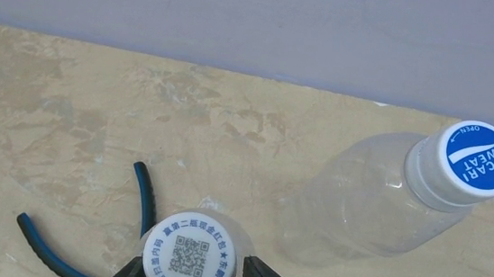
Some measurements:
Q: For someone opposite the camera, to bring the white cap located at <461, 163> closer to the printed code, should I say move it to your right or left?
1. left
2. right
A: 2. right
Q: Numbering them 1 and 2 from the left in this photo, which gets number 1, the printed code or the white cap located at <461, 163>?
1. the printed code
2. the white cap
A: 1. the printed code
